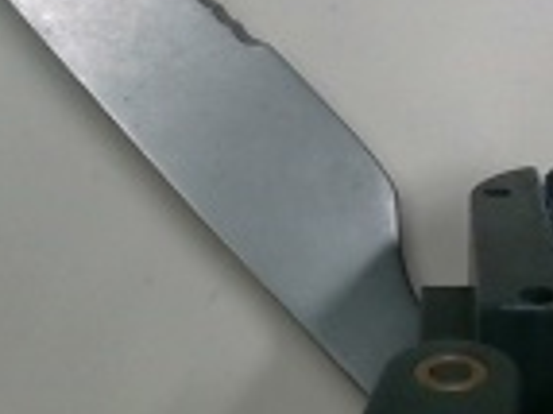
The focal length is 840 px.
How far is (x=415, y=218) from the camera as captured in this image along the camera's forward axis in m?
0.109

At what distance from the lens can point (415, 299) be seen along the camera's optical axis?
0.098 meters

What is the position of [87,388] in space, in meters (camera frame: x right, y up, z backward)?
(-0.021, -0.021, -0.103)

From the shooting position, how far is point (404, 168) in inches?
4.35

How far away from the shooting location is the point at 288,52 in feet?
0.372

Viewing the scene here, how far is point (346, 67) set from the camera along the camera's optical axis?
11.3cm

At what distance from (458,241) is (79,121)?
4.8 cm

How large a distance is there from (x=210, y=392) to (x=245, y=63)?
0.136ft

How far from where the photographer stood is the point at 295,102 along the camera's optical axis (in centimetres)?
11.2

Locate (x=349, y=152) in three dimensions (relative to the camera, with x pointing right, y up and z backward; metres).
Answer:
(0.010, 0.007, -0.110)

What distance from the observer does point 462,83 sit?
0.372 feet

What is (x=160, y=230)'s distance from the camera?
107 mm

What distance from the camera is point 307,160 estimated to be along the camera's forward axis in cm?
11.0

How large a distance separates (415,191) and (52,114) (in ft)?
0.146

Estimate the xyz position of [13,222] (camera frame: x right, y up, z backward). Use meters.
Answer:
(-0.029, -0.002, -0.107)

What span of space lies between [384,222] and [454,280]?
0.013 metres

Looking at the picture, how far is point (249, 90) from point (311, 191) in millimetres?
15

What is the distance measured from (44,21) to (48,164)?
0.018 metres
